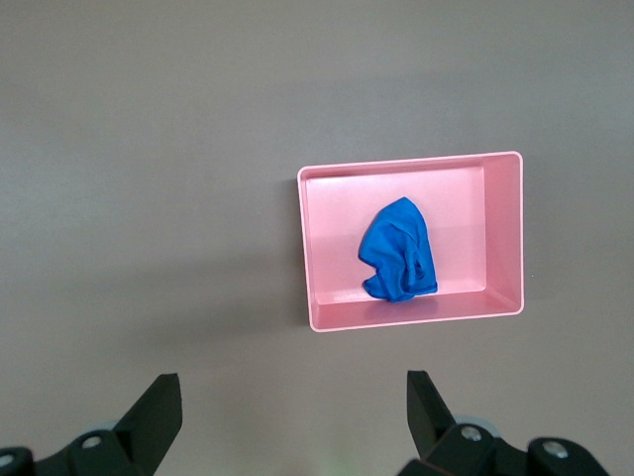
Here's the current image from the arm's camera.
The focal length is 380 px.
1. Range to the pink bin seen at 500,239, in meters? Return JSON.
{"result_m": 0.611}
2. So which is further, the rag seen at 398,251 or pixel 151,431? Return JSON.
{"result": "rag seen at 398,251"}
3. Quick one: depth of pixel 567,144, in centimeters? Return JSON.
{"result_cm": 63.7}
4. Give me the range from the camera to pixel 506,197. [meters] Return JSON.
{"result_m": 0.585}
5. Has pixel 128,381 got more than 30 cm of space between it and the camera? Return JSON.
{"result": true}
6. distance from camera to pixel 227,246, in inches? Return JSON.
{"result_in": 25.4}
